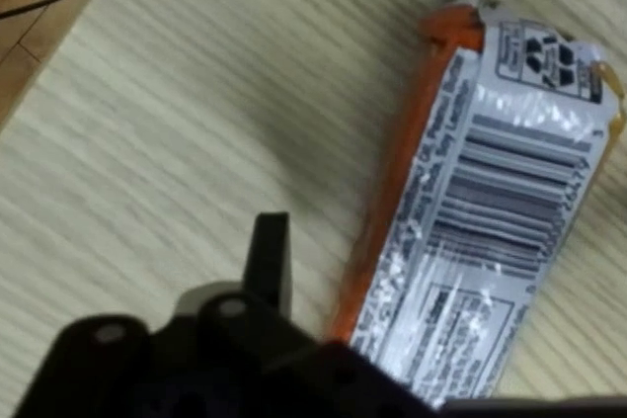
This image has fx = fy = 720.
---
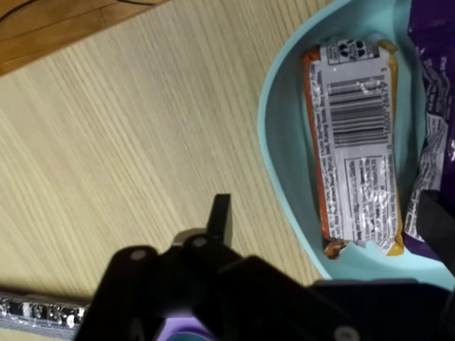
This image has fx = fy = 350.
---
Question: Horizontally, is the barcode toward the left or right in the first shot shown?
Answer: right

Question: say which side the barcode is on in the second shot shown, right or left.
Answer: right

